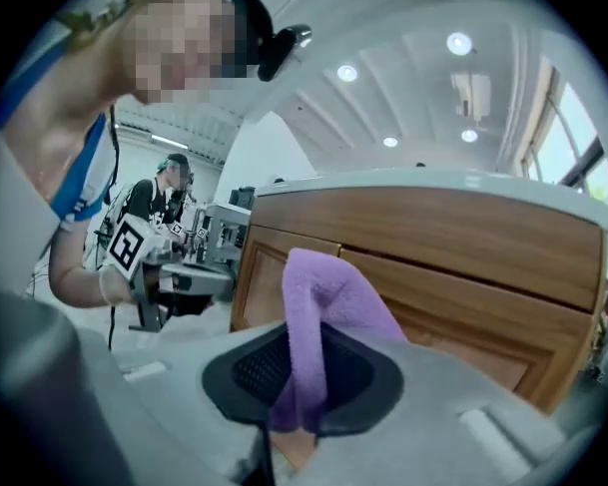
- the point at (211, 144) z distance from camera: 147.8 inches
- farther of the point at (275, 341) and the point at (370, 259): The point at (370, 259)
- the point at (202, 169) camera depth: 165.7 inches
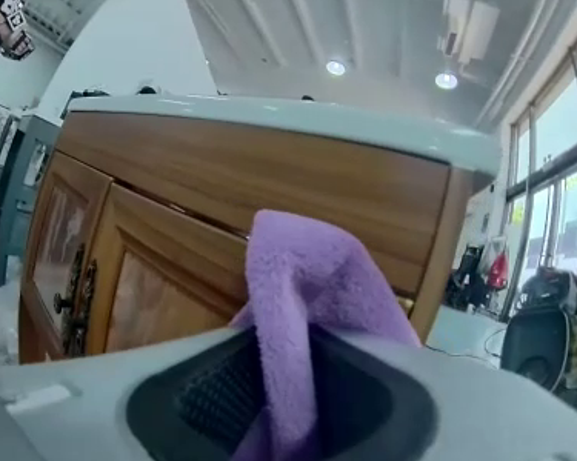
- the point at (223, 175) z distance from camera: 6.0 inches
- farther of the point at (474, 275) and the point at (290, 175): The point at (474, 275)
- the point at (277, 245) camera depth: 3.7 inches
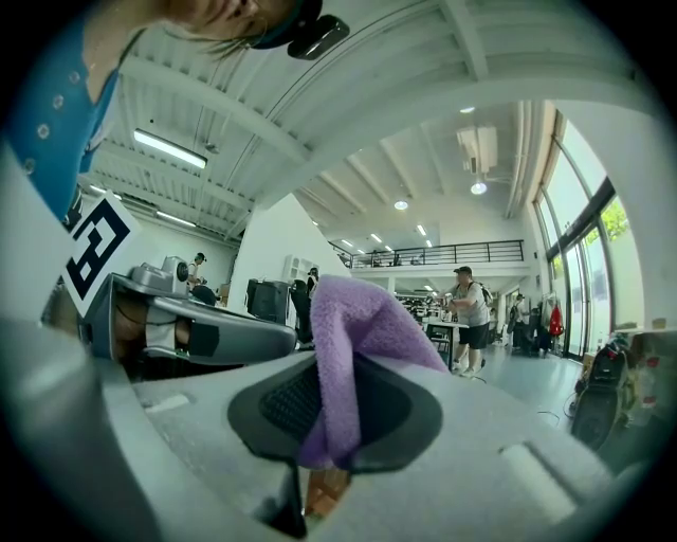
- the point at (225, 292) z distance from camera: 116.8 inches
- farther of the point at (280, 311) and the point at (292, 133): The point at (280, 311)
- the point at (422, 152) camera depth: 131.2 inches
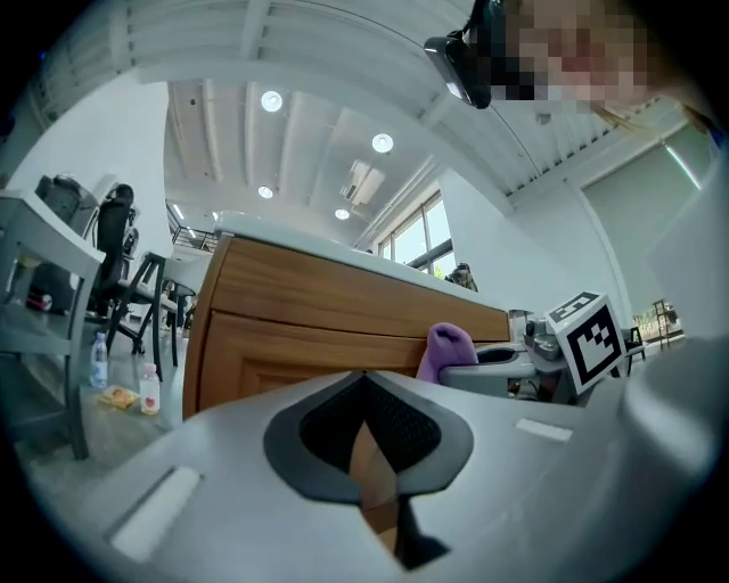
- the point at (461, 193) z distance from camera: 122.8 inches
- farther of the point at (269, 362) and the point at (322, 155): The point at (322, 155)
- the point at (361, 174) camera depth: 172.2 inches
